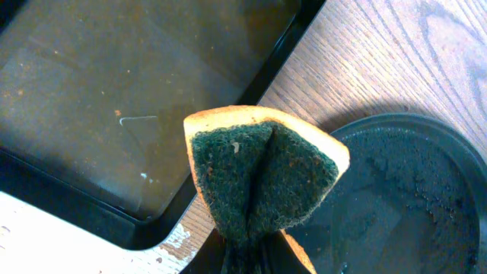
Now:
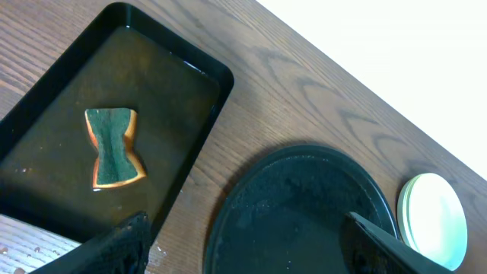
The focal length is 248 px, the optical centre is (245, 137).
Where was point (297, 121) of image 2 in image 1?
[402, 74]
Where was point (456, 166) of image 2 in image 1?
out of view
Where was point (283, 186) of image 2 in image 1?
[361, 168]
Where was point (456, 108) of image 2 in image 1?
out of view
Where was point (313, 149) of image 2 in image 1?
[418, 121]
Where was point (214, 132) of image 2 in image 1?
[279, 74]
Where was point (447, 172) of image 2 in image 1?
out of view
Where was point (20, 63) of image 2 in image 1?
out of view
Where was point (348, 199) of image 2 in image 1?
[445, 196]
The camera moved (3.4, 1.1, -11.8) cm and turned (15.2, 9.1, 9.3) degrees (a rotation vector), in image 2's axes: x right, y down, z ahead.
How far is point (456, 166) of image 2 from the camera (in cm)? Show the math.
Same point in image 1: out of view, so can't triangulate
Estimated depth ~ 60.3 cm
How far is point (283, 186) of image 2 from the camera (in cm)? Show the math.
Same point in image 1: (361, 168)
Lens distortion: small
Without the rotation = (361, 168) rotated by (-15.2, -9.1, -9.3) degrees = (330, 218)
Disparity in x = 330 - 283 = 47 px
Pixels from centre = 330 - 245 = 85 px
Depth = (focal length * move right - pixels from centre * move ahead) / disparity = (248 * 3.4 - 85 * (-11.8)) / 47 = (843.2 - (-1003)) / 47 = 1846.2 / 47 = 39.3 cm
